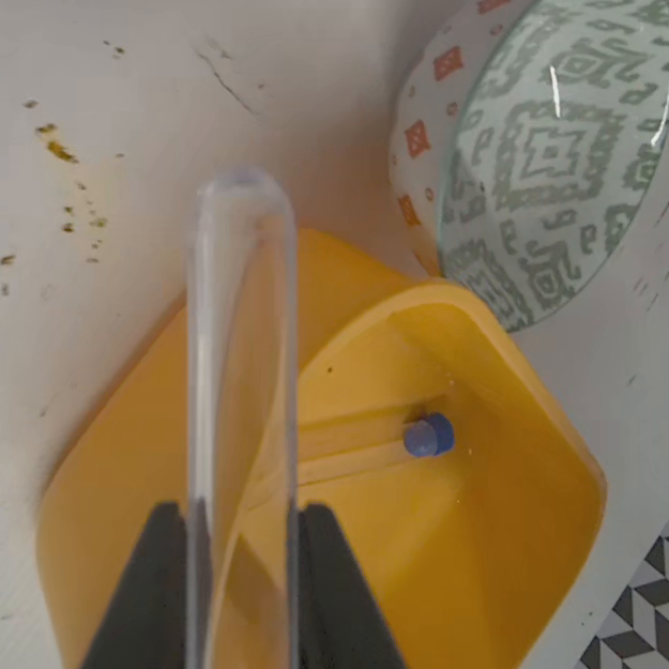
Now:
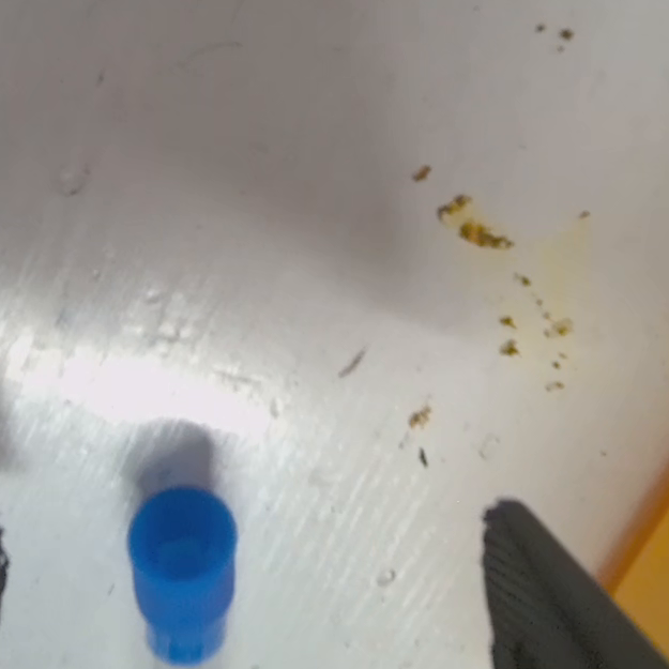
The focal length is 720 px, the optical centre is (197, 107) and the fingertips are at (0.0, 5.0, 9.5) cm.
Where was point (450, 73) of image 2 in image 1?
[54, 53]
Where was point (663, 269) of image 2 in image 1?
[161, 200]
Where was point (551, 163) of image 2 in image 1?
[104, 121]
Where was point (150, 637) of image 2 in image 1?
out of view
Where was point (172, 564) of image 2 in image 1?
out of view
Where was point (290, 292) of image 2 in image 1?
out of view
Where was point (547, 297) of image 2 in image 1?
[94, 200]
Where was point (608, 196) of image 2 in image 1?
[135, 148]
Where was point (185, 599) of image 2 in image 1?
out of view
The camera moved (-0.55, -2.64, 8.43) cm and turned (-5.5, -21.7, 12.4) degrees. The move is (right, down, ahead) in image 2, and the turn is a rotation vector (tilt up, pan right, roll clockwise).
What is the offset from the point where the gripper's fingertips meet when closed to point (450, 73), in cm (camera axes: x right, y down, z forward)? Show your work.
In image 1: (54, 53)
Lens distortion: small
Without the rotation = (54, 53) rotated by (5.5, 21.7, -12.4) degrees = (312, -15)
Shift in x = 312 - 450 = -138 px
Pixels from centre = 312 - 197 = 115 px
Depth = (focal length * move right - pixels from centre * move ahead) / shift = (720 * (-0.55) - 115 * 8.43) / (-138) = (-396 - 969.45) / (-138) = -1365.45 / (-138) = 9.9 cm
Right of the camera = (x - centre x) * depth / focal length = (450 - 197) * 9.9 / 720 = 3.5 cm
Down from the camera = (y - centre y) * depth / focal length = (73 - 107) * 9.9 / 720 = -0.5 cm
Offset = (right, down, depth) - fingertips = (3.5, -0.5, 9.9) - (0.0, 5.0, 9.5) = (3.5, -5.5, 0.4) cm
Between the fingers? no
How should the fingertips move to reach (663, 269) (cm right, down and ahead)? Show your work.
In image 1: (161, 200)
Lens distortion: small
Without the rotation = (161, 200) rotated by (5.5, 21.7, -12.4) degrees = (455, 109)
Shift in x = 455 - 663 = -208 px
Pixels from centre = 455 - 197 = 258 px
Depth = (focal length * move right - pixels from centre * move ahead) / shift = (720 * (-0.55) - 258 * 8.43) / (-208) = (-396 - 2174.94) / (-208) = -2570.94 / (-208) = 12.4 cm
Right of the camera ~ 8.0 cm
Down from the camera ~ 2.6 cm
Offset = (right, down, depth) - fingertips = (8.0, 2.6, 12.4) - (0.0, 5.0, 9.5) = (8.0, -2.4, 2.9) cm
Between the fingers? no
